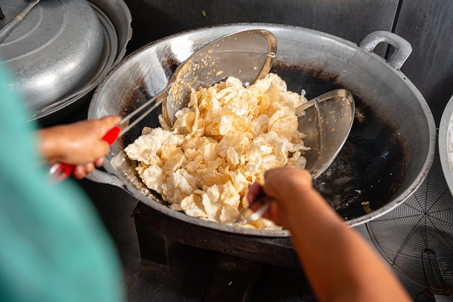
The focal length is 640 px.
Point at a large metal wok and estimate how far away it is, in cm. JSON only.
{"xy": [314, 69], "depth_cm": 115.5}
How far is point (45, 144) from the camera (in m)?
0.721
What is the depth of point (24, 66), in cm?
111.8
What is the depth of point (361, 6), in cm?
129.5
